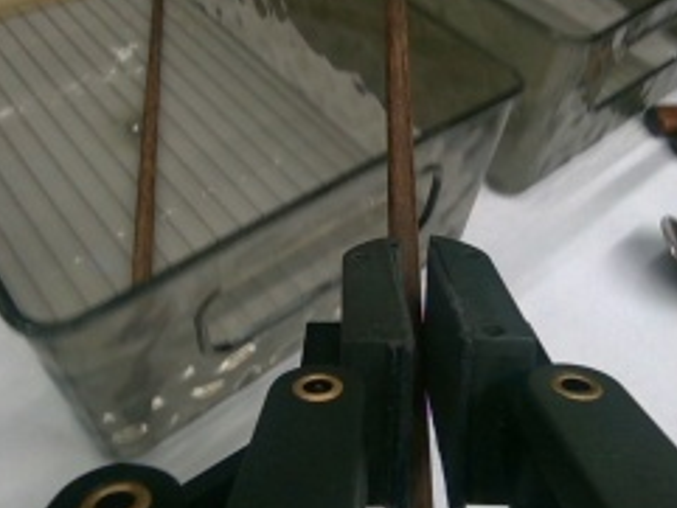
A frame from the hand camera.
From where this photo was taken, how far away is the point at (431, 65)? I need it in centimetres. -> About 21.3 cm
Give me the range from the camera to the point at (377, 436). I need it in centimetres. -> About 7.9 cm
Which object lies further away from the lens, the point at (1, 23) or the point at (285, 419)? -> The point at (1, 23)
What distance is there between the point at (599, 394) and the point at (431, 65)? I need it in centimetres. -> About 16.5 cm
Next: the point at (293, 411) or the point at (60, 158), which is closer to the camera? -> The point at (293, 411)
